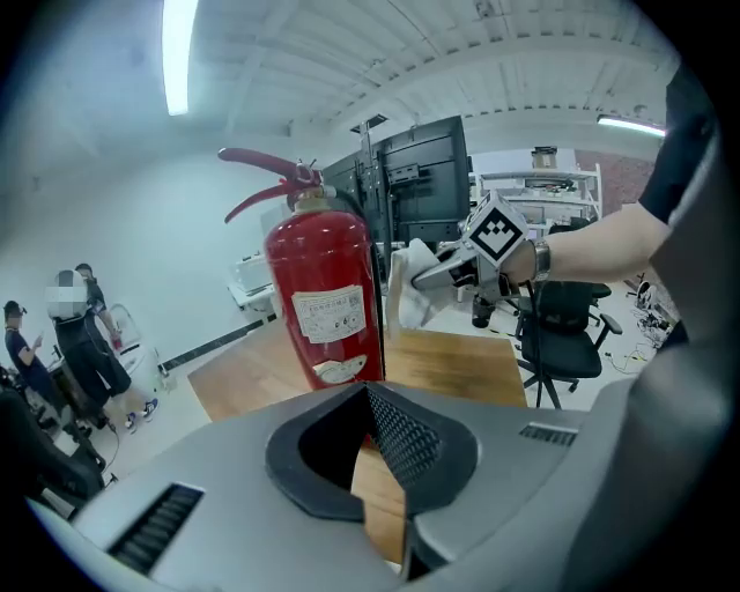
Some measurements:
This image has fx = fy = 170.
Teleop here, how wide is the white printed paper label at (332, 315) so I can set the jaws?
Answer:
about 69 mm
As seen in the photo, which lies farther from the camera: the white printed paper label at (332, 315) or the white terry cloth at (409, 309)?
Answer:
the white terry cloth
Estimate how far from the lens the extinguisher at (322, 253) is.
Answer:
about 155 mm
